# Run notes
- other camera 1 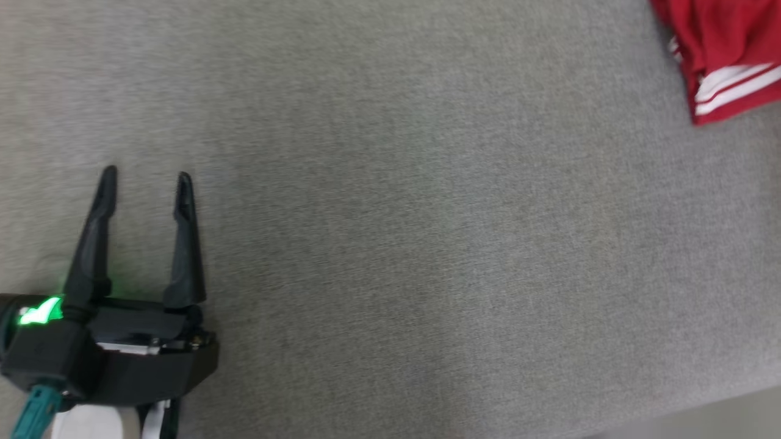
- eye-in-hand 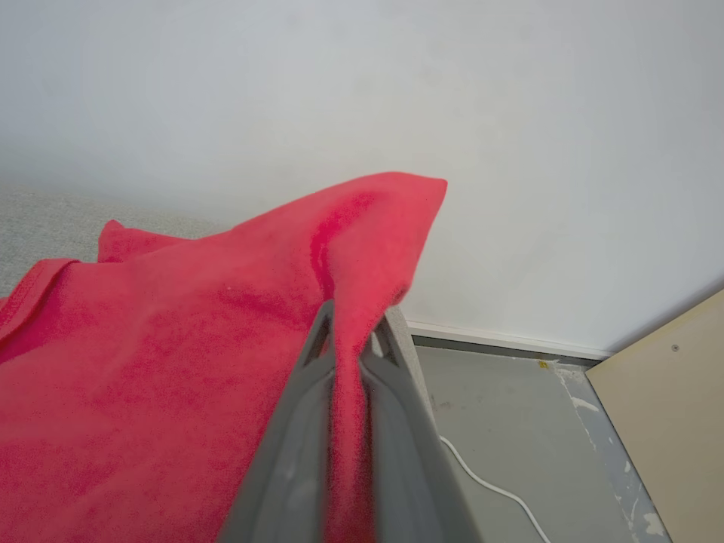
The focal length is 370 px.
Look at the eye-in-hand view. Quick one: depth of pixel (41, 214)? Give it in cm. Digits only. 24.8
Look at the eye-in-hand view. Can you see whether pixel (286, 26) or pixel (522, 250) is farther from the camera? pixel (522, 250)
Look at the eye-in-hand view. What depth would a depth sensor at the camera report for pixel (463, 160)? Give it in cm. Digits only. 42.4
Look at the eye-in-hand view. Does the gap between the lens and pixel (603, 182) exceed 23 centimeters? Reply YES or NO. YES
